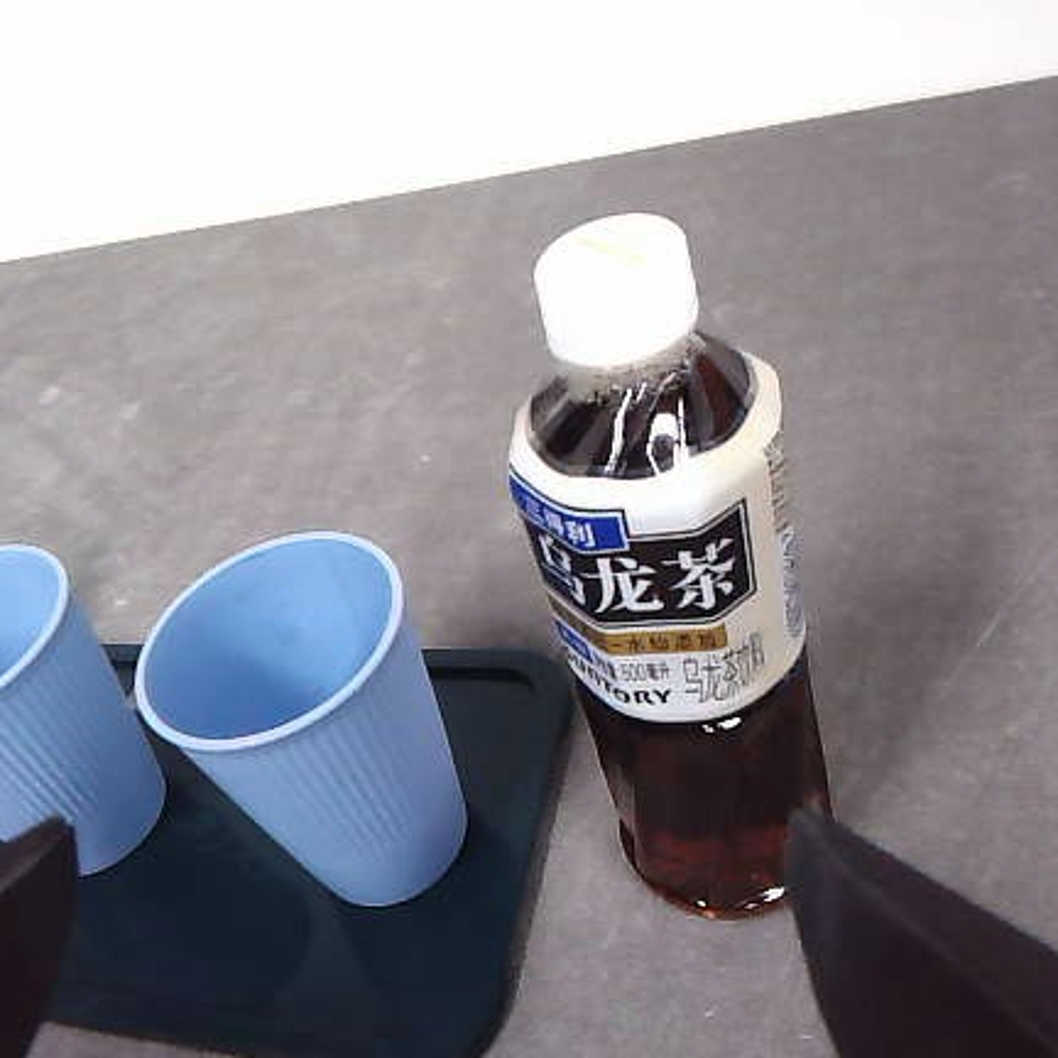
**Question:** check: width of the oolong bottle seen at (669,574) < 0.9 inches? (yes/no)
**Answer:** No

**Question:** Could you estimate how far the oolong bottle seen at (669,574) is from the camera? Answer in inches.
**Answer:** Approx. 9.1 inches

